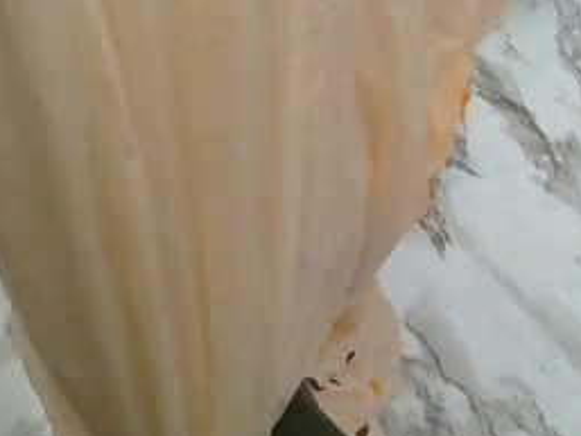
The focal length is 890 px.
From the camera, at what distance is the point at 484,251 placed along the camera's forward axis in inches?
19.58

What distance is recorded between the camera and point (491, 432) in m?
0.455

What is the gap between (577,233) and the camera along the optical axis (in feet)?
1.685

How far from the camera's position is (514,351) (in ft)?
1.562

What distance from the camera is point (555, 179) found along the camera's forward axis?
0.526m
